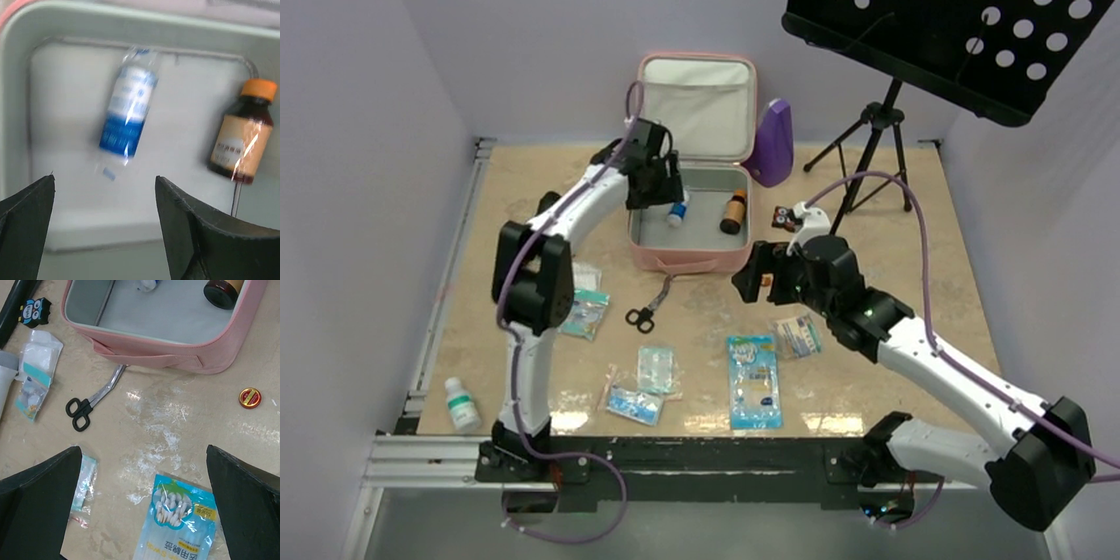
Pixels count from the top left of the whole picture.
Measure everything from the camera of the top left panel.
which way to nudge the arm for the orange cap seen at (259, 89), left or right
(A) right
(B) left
(A)
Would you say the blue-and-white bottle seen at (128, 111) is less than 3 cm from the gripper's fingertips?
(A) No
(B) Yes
(A)
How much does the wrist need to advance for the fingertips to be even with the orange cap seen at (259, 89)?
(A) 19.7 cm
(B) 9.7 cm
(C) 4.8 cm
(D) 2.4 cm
(B)
